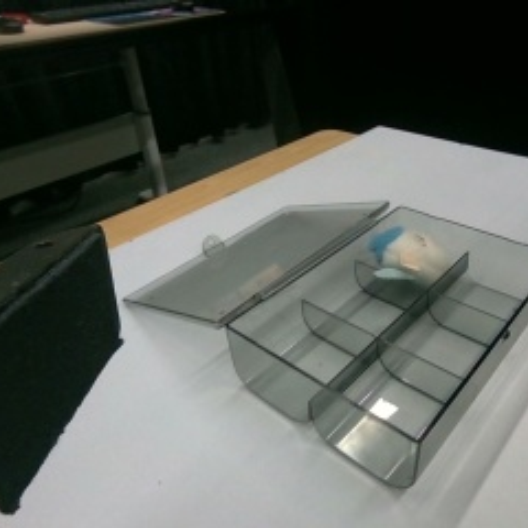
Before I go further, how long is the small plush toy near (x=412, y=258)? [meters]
close to 0.055 metres
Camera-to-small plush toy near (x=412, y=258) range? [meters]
The camera is 0.318 metres from the small plush toy near (x=412, y=258).
